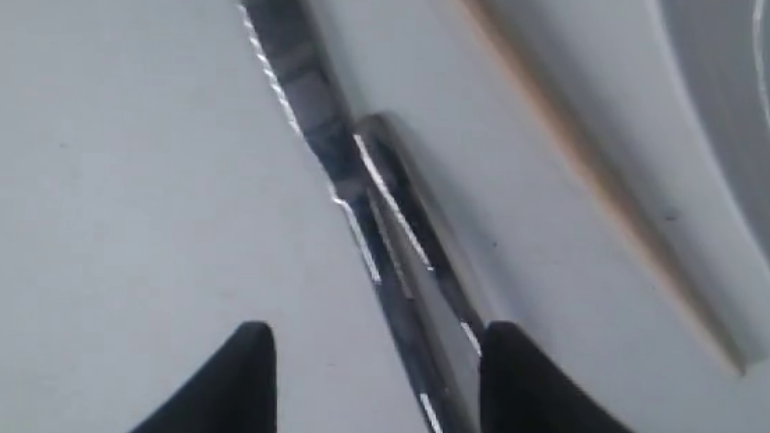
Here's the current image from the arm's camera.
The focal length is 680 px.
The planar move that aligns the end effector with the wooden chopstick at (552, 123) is 51 mm to the right and 20 mm up.
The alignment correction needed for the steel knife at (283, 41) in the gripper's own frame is 27 mm to the left and 42 mm up.
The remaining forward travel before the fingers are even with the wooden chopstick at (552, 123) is 92 mm.
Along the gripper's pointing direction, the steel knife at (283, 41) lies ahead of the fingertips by 99 mm.
